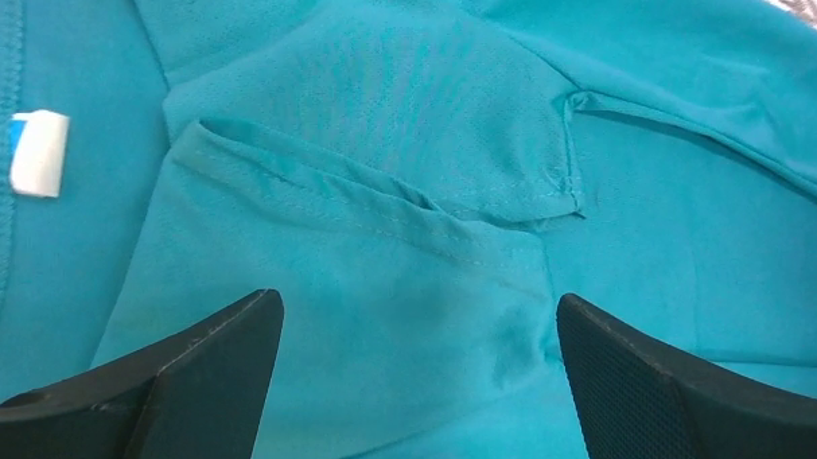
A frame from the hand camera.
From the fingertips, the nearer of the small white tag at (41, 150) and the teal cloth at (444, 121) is the teal cloth.
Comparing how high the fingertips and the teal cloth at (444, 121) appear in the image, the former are lower.
